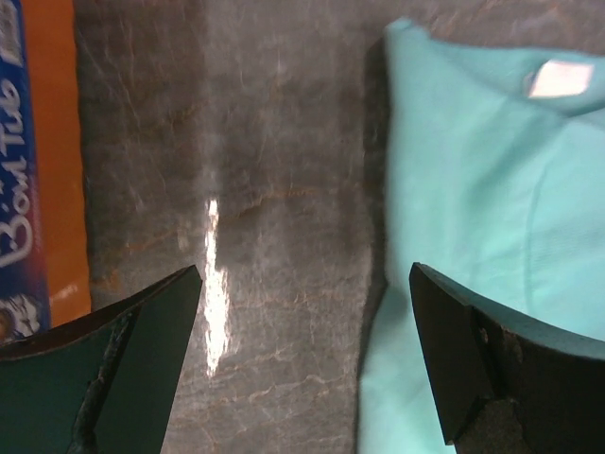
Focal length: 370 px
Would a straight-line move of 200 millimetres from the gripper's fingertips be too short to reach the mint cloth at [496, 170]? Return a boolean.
false
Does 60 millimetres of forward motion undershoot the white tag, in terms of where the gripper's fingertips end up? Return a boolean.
true
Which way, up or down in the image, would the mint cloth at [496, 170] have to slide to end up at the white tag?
up
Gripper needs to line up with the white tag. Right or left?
right
